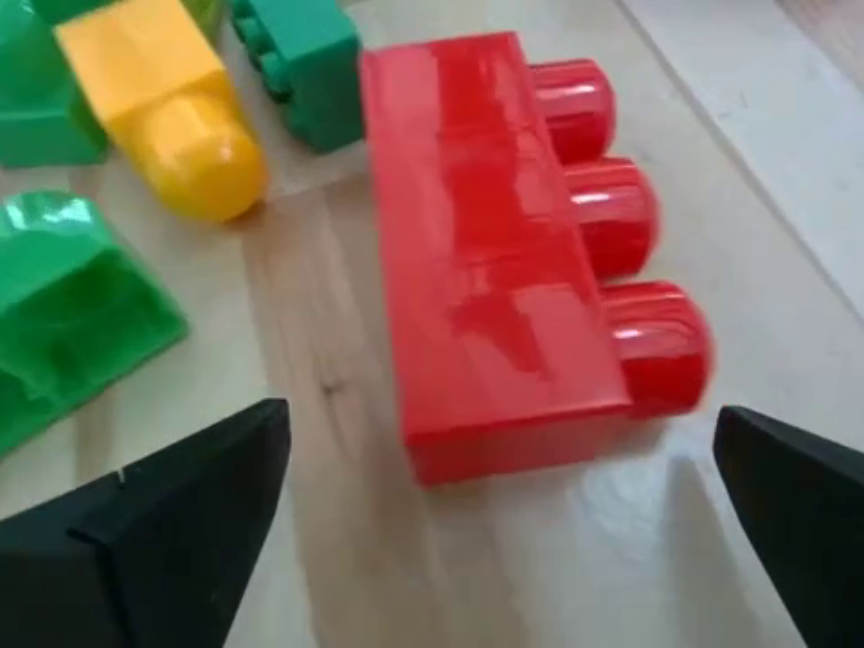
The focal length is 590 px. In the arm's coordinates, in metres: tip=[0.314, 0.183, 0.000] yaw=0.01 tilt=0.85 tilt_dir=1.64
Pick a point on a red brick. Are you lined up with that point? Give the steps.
Red brick: pixel (494, 252)
Where the gripper would land if it went straight down: (505, 424)
Error right in the picture ≈ -0.001 m
Error up in the picture ≈ 0.026 m
Picture right, in the arm's axes = (cos(yaw), sin(yaw)) = (cos(0.01), sin(0.01)) = (1.000, 0.010)
Picture up, in the arm's axes = (-sin(yaw), cos(yaw)) = (-0.010, 1.000)
Move = error right × picture right + error up × picture up = -0.001 × (1.000, 0.010) + 0.026 × (-0.010, 1.000) = (-0.001, 0.026) m
Target = tip + move = (0.314, 0.183) + (-0.001, 0.026) = (0.313, 0.209) m
Length of the move = √((-0.001)² + 0.026²) = 0.026 m
Lined up (within 0.02 m)? 0.026 ≥ 0.02, so no
